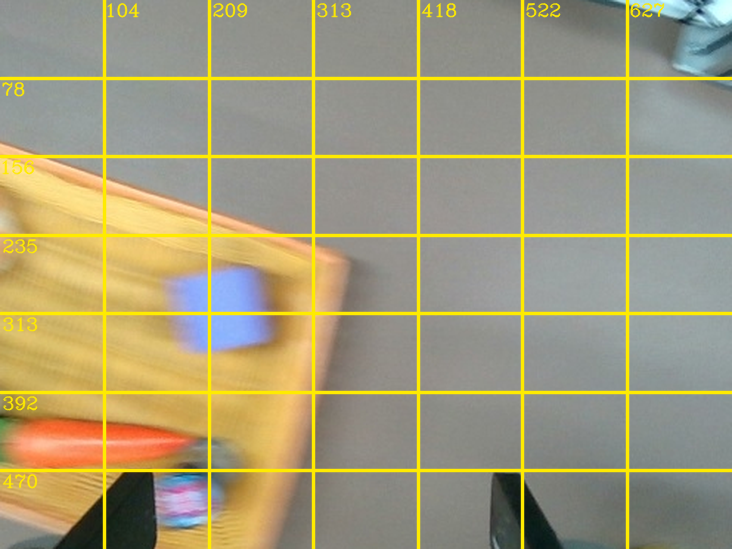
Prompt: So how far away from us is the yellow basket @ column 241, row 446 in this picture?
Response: About 20.1 in.

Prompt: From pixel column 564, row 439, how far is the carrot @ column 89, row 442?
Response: About 16.9 in.

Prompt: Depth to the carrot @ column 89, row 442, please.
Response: About 19.0 in.

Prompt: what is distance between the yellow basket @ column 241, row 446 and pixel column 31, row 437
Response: About 6.9 in.

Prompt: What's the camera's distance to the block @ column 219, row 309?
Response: About 17.6 in.

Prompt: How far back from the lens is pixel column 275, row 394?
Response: About 19.5 in.

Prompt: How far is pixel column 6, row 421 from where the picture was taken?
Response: About 19.0 in.

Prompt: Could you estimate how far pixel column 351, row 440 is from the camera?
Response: About 20.6 in.

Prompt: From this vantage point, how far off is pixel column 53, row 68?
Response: About 19.9 in.

